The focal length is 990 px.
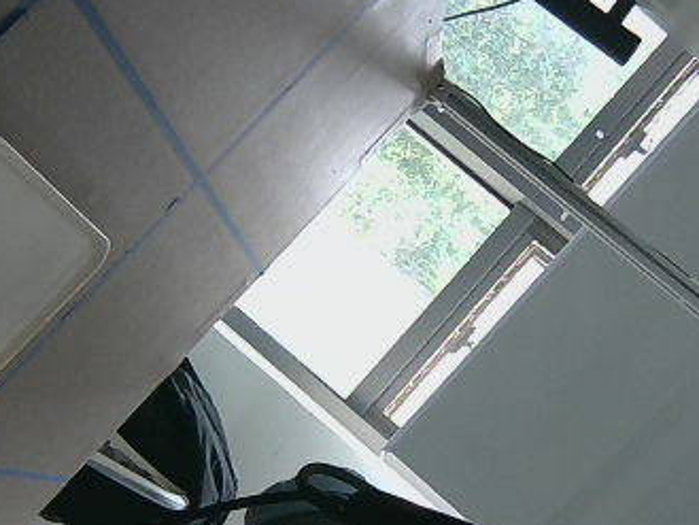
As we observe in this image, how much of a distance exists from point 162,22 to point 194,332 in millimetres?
644

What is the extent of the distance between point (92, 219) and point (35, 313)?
116mm

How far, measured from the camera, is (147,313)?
4.026 feet

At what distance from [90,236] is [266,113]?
9.73 inches

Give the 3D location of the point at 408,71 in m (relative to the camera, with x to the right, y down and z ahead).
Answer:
(0.082, -0.257, 1.360)

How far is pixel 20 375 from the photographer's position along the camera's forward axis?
3.503 feet

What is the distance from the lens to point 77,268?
0.995 meters

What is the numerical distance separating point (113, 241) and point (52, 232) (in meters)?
0.116

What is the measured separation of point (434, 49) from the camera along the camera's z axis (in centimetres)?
138.5

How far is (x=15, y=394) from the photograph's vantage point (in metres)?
1.091

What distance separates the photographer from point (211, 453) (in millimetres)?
2105

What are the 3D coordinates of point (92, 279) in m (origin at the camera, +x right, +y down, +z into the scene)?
(-0.262, 0.019, 1.046)

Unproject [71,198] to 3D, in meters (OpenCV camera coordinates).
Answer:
(-0.243, -0.054, 0.906)

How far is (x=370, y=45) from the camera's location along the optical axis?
120.4 cm

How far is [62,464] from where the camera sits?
1.355 meters

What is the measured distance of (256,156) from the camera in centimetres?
115.9

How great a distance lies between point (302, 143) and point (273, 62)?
21.8 cm
